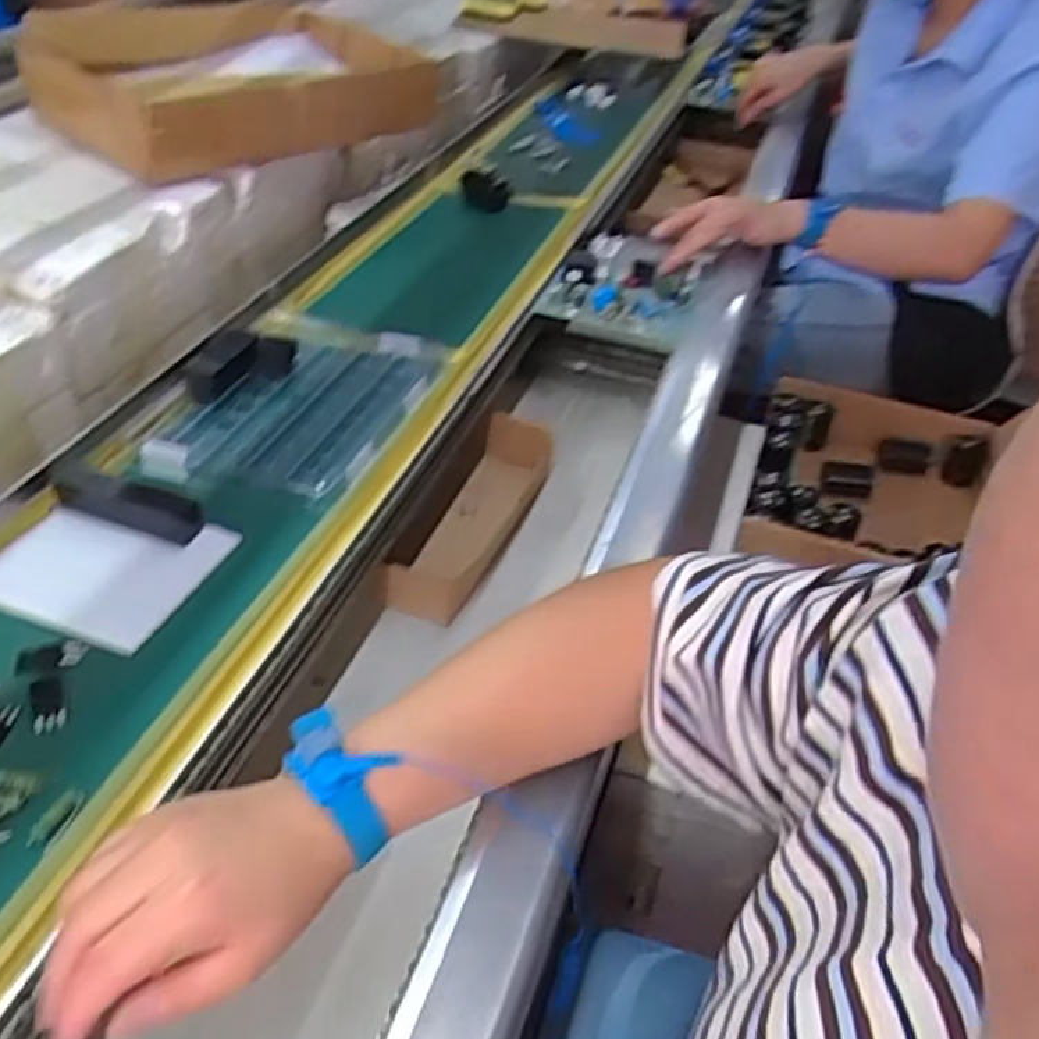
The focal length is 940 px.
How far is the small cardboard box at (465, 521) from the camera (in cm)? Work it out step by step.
Endpoints: (539, 425), (407, 616)
Actual size ≈ 19.3 cm
Size in pixels = sqrt((539 - 407)^2 + (616 - 425)^2) = 232 px
Distance from the camera = focal length * actual size / size in pixels = 940 * 19.3 / 232 = 78.2 cm
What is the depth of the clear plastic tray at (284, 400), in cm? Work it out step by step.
Endpoints: (136, 472), (448, 349)
Actual size ≈ 25.4 cm
Size in pixels = sqrt((448 - 136)^2 + (472 - 349)^2) = 335 px
Distance from the camera = focal length * actual size / size in pixels = 940 * 25.4 / 335 = 71.3 cm
